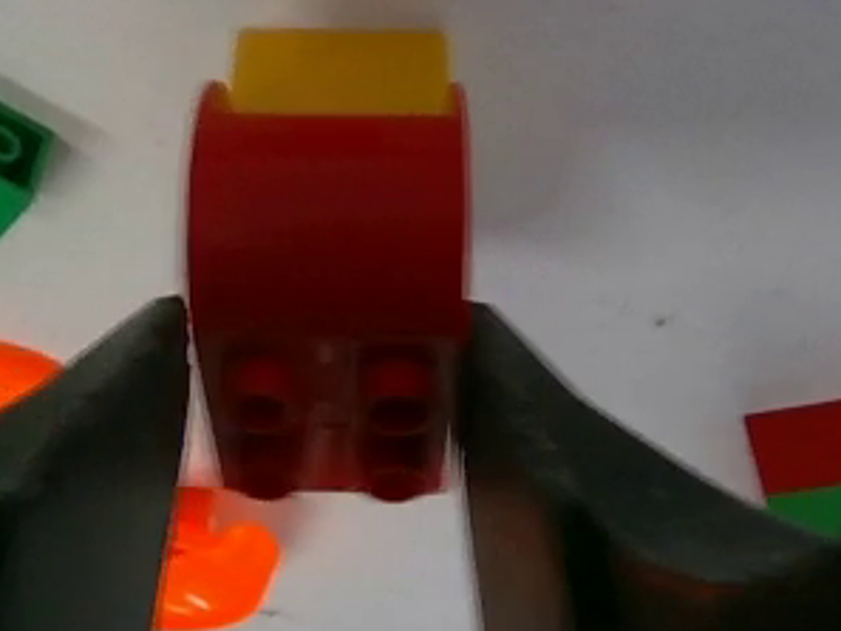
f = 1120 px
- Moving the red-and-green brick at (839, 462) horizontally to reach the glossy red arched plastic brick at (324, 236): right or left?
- left
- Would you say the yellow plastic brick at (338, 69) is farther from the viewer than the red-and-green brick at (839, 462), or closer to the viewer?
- closer
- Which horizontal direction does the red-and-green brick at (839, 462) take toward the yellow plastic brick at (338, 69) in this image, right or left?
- left
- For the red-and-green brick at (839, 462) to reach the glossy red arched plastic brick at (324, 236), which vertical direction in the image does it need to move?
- up
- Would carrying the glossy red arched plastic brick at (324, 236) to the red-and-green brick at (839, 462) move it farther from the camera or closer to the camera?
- farther
